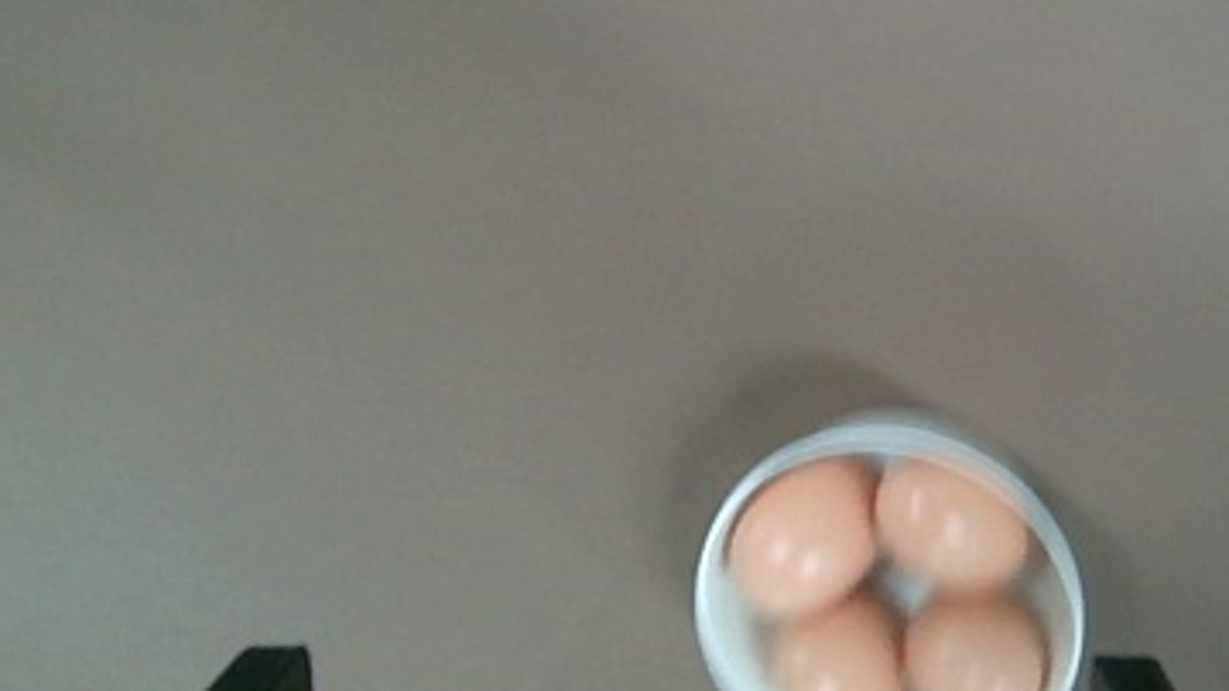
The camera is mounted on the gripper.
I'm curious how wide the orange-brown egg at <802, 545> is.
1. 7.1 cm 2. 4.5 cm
2. 4.5 cm
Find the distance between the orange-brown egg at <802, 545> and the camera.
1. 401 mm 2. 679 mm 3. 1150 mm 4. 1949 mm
1. 401 mm
